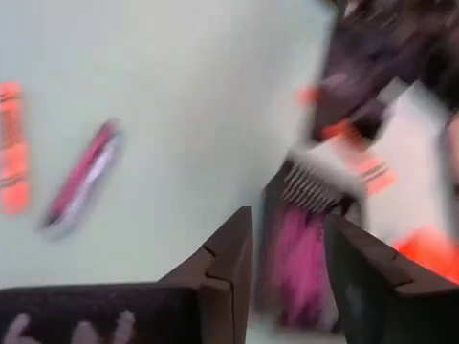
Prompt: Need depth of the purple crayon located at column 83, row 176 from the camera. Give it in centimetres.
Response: The purple crayon located at column 83, row 176 sits about 22.0 cm away.

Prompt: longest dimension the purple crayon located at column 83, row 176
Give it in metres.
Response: It's 0.098 m long.

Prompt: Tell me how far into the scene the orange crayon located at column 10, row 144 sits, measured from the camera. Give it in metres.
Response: I'd estimate 0.204 m.

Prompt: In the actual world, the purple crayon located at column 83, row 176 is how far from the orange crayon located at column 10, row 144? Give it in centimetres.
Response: ~4.8 cm

